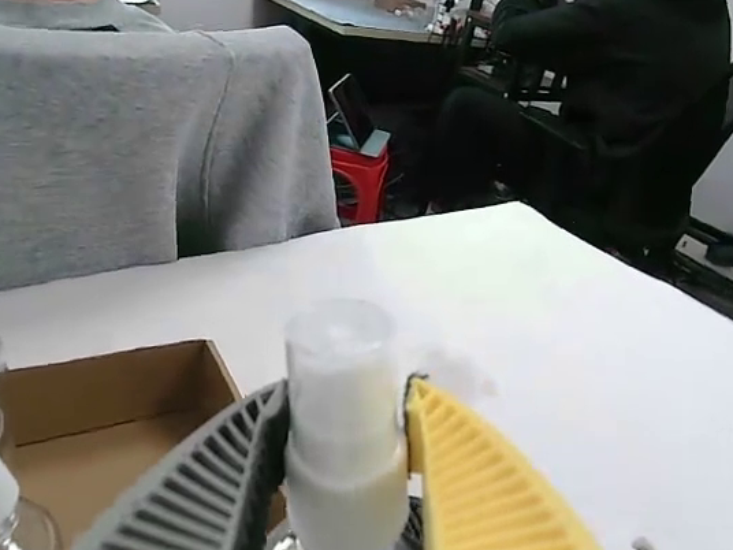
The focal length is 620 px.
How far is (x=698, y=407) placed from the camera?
1.483 feet

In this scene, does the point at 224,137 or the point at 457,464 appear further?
the point at 224,137

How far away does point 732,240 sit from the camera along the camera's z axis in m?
2.198

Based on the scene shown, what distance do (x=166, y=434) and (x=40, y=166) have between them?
0.726ft

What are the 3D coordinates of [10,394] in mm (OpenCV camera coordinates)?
(-179, 60, 309)

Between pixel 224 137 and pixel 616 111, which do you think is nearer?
pixel 224 137

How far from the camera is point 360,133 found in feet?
5.086

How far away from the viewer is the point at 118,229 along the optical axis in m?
0.483

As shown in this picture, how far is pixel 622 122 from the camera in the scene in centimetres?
149.7

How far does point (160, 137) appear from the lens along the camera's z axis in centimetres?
46.7

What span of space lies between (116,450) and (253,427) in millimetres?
256

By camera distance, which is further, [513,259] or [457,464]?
[513,259]

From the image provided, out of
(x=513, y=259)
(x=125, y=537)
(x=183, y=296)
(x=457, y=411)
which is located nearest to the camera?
(x=125, y=537)

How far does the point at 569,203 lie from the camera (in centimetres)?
163.2

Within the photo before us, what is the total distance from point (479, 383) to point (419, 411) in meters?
0.329

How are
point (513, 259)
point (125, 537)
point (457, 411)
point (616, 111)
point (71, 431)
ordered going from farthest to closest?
point (616, 111), point (513, 259), point (71, 431), point (457, 411), point (125, 537)

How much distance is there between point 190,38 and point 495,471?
442mm

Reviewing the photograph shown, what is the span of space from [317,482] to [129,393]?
26.1cm

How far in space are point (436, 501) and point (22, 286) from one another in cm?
44.5

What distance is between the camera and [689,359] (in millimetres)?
503

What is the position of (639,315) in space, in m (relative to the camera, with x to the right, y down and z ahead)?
(0.239, 0.035, 0.547)

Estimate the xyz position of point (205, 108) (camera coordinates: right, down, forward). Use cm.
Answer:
(-13.0, -13.4, 49.6)

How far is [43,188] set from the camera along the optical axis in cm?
44.0
